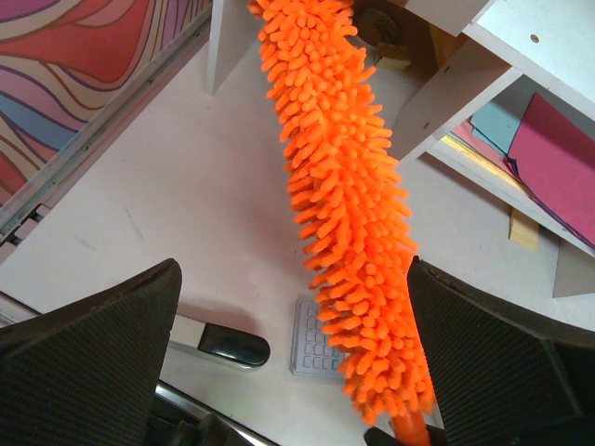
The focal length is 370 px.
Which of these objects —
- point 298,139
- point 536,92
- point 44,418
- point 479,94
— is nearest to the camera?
point 44,418

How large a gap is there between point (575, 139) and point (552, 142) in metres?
0.042

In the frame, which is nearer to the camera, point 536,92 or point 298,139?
point 298,139

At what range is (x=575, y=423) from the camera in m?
0.063

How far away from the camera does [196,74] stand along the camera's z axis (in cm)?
47.0

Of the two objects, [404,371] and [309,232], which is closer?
[404,371]

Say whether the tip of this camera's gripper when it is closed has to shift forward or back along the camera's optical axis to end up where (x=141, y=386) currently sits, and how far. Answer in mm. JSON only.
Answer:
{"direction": "back", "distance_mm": 38}

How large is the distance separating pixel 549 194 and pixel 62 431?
465 millimetres

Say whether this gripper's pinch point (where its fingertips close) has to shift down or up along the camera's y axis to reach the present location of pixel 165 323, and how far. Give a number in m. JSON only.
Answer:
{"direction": "down", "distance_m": 0.018}

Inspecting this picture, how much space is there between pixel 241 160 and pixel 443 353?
0.376 m

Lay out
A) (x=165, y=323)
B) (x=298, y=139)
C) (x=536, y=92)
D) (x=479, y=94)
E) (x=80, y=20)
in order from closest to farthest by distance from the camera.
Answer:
1. (x=165, y=323)
2. (x=298, y=139)
3. (x=479, y=94)
4. (x=80, y=20)
5. (x=536, y=92)

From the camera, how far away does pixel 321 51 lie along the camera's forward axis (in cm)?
28.7

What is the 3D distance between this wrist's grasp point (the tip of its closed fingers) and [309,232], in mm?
134

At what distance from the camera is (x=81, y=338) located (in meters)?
0.081

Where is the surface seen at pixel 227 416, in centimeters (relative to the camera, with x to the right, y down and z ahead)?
(-7.0, 19.3, 36.0)

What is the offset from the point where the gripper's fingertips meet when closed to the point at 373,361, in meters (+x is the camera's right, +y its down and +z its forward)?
(0.053, 0.076, 0.096)

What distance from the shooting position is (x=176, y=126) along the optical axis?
17.28 inches

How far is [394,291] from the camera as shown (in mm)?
260

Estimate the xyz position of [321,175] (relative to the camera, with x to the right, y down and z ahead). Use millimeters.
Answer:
(18, -36, 274)

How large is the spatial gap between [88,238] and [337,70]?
11.55 inches

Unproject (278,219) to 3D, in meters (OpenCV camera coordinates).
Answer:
(-0.023, -0.004, 0.439)

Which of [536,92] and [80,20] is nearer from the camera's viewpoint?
[80,20]

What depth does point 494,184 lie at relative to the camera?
391 millimetres

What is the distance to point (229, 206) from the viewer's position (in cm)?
42.6

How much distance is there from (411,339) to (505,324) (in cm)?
18.9

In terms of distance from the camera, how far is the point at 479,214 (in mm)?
535

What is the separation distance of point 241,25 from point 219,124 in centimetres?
11.6
